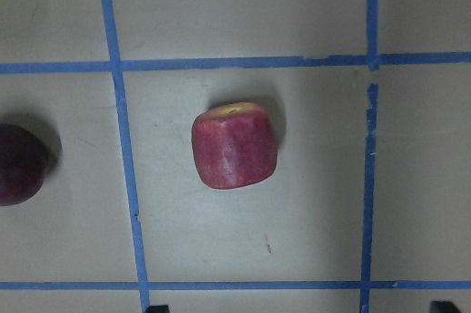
How far is the maroon apple at (x=1, y=166) from the end of the gripper fingers? (Unit: centimetres) Leave out the unit. Answer: 31.2
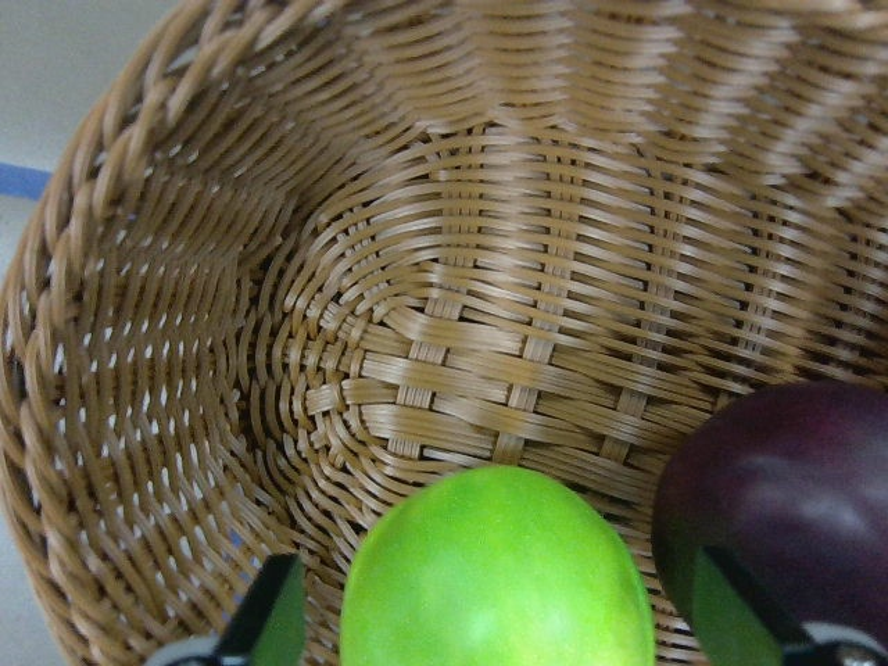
How far is the purple apple at (x=799, y=512) from the end of the gripper fingers? (Unit: centimetres) Leave out the unit. Answer: 7.2
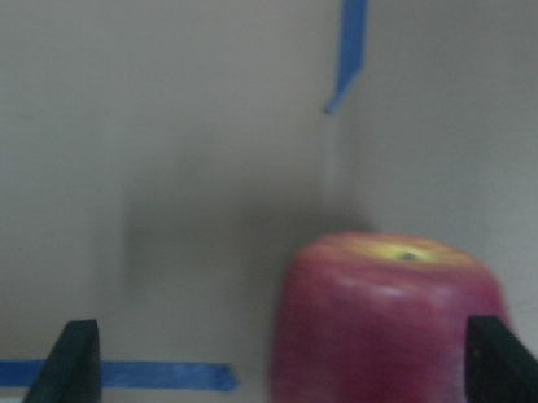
How far is the apple at (x=390, y=331) from the end of the gripper fingers? (Unit: centimetres) Leave out the unit. Answer: 3.1
